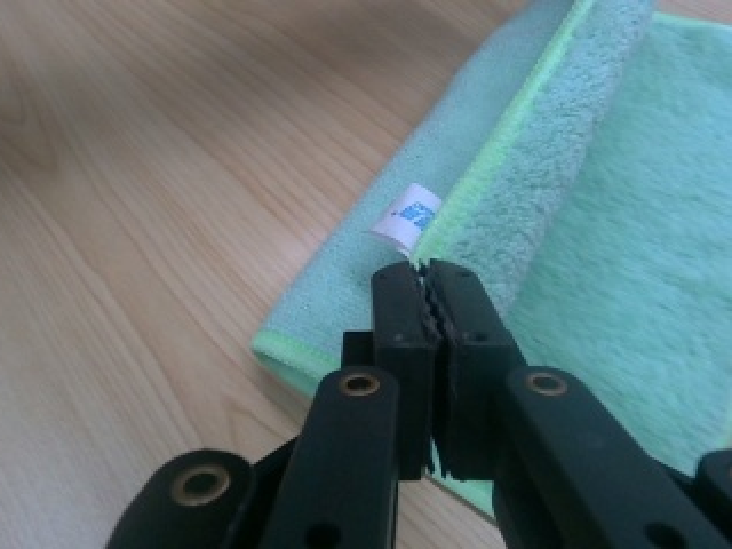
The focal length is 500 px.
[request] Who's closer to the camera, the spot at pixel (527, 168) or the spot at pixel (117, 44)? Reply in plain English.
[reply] The spot at pixel (527, 168) is in front.
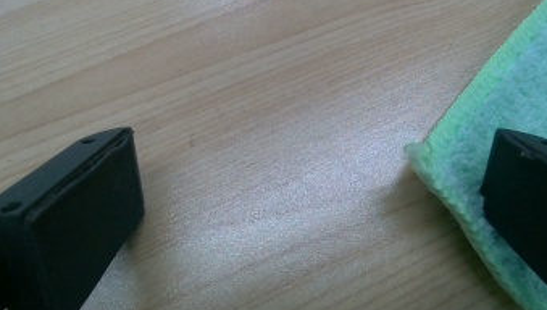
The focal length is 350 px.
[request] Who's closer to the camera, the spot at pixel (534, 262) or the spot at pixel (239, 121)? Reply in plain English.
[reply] The spot at pixel (534, 262) is in front.
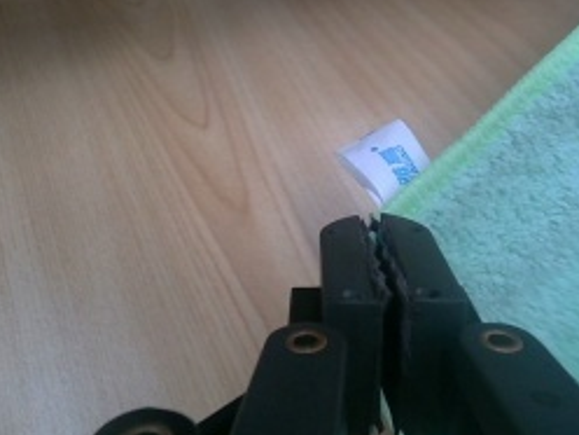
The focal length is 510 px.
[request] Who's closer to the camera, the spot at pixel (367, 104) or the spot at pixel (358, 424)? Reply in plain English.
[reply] The spot at pixel (358, 424) is in front.
